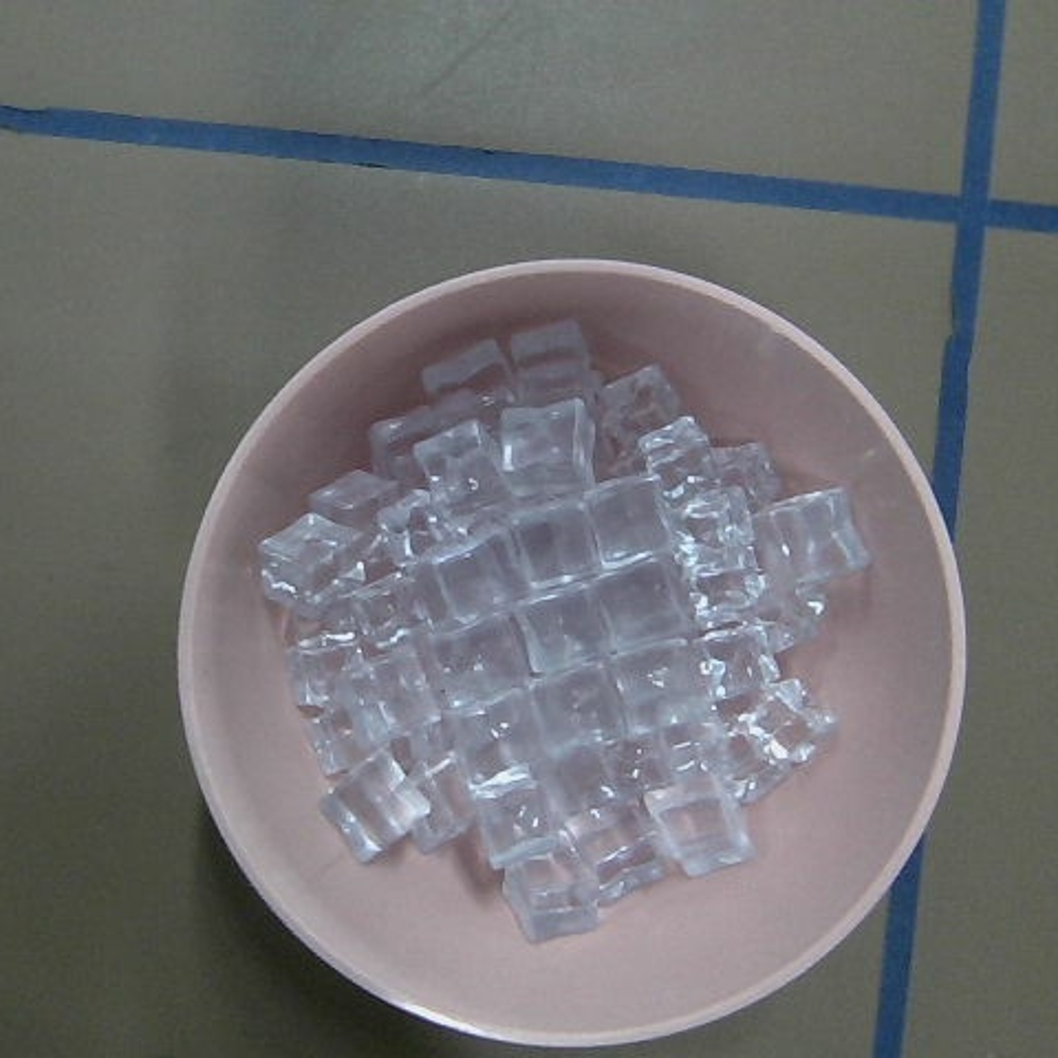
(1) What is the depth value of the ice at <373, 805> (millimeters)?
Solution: 311 millimeters, roughly.
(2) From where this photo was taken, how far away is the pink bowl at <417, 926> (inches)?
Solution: 11.7 inches from the camera.
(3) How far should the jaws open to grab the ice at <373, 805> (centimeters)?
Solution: Close to 2.5 centimeters.
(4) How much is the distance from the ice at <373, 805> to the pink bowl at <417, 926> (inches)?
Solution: Approximately 1.5 inches.
